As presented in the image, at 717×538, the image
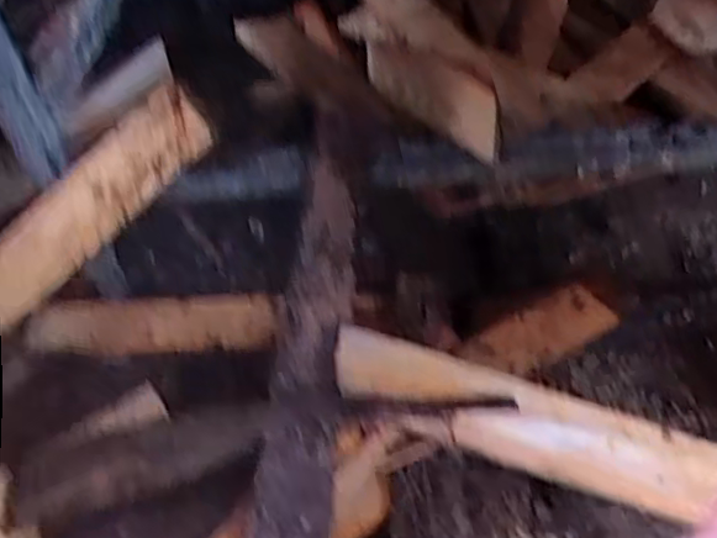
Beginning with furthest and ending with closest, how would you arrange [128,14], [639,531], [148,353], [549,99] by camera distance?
[128,14]
[549,99]
[148,353]
[639,531]

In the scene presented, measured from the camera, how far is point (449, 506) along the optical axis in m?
0.668

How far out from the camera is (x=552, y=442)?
639 millimetres

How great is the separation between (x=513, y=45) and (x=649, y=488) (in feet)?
2.090

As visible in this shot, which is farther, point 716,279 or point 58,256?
point 716,279

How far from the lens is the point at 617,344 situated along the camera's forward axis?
2.642 feet

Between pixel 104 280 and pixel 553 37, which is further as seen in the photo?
pixel 553 37

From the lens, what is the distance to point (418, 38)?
102.7cm

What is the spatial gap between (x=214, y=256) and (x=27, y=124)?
1.058 feet

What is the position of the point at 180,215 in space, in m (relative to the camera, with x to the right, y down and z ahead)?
(-0.227, -0.069, 0.962)

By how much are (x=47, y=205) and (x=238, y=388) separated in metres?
0.281

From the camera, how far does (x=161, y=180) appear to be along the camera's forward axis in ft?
2.263

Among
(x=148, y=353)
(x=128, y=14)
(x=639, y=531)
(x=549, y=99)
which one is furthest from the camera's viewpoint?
(x=128, y=14)

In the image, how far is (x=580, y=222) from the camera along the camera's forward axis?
0.931 metres

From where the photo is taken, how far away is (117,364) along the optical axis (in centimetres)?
82.3

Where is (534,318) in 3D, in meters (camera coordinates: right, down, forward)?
(0.177, 0.050, 0.752)

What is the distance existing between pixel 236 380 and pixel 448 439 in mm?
290

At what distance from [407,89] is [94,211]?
15.81 inches

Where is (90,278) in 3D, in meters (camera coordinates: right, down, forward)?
(-0.305, 0.011, 0.856)

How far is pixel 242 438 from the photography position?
0.620 meters

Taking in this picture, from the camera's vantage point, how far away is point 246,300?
0.839 m

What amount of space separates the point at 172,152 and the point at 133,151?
0.037m
